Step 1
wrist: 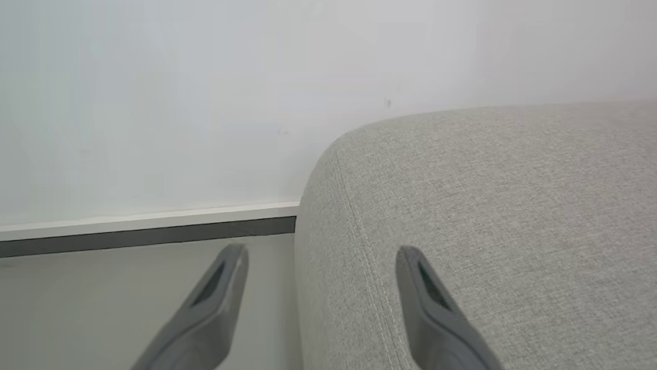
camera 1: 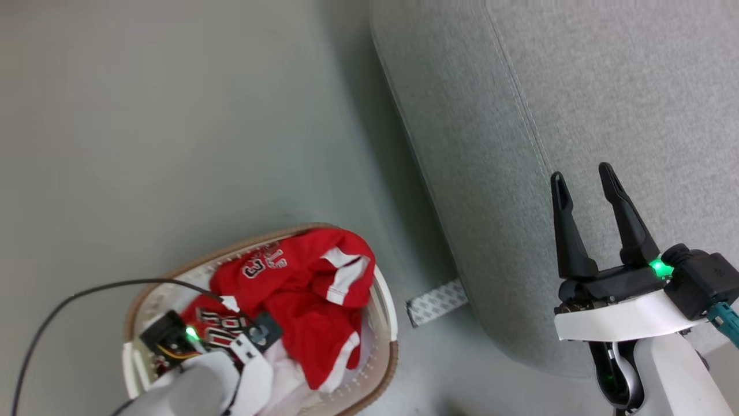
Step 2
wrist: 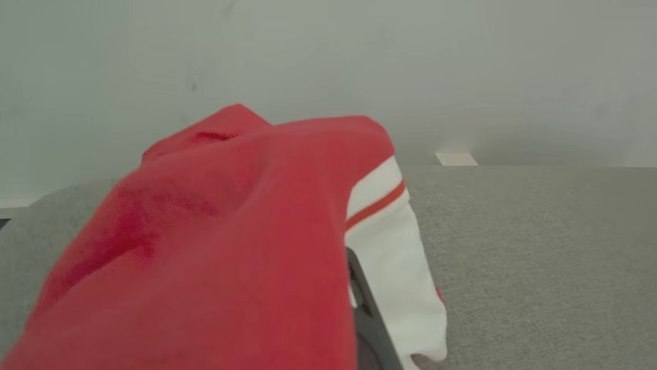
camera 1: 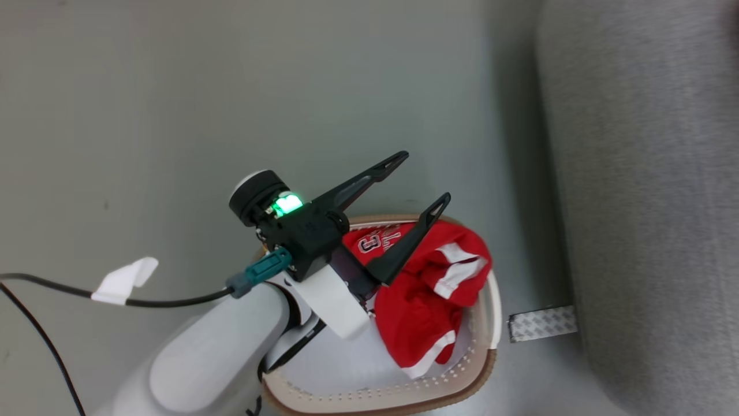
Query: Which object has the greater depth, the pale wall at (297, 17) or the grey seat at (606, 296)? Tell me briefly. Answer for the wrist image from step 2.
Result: The pale wall sits farther back.
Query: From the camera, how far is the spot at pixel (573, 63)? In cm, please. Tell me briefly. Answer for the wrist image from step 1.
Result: 61.1 centimetres from the camera.
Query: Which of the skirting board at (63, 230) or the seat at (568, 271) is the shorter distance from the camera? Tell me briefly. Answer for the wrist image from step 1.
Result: The seat, I think.
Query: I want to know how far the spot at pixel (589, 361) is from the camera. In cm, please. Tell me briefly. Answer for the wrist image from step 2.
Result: Around 18.3 centimetres.
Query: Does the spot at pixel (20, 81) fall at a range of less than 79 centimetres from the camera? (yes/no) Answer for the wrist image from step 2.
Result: Yes
